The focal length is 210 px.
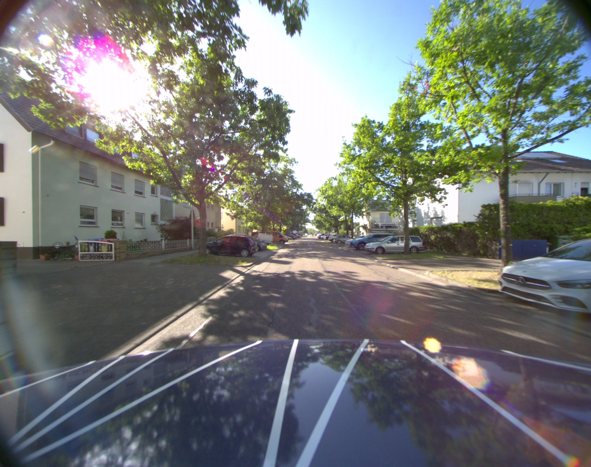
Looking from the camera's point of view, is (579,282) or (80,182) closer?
(579,282)

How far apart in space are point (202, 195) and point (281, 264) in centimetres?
581

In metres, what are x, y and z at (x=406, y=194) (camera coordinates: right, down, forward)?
(7.32, -2.74, 13.80)

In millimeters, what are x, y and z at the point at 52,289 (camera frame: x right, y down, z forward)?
(-6936, 1531, 5901)

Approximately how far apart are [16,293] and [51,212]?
30.3 feet

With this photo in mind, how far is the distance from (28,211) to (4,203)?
1344 millimetres

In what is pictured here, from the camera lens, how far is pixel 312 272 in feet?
29.9

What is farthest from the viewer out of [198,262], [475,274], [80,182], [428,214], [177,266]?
[428,214]

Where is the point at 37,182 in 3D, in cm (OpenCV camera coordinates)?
(-1366, -283, 1094)

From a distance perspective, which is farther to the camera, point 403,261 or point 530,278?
point 403,261

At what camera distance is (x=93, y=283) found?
662 centimetres

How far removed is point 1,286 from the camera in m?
6.04

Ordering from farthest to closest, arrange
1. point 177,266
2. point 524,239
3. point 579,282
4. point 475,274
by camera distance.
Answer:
point 524,239
point 177,266
point 475,274
point 579,282

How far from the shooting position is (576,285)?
152 inches

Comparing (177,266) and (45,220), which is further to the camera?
(45,220)

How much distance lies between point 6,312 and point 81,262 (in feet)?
25.5

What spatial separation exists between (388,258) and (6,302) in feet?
50.9

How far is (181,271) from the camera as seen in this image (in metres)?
9.06

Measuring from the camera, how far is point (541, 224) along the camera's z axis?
40.4ft

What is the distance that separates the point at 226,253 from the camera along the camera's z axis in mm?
13942

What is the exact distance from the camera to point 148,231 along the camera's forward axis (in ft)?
61.9

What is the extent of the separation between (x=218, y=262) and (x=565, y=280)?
39.8 feet

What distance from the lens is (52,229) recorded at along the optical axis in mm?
11635
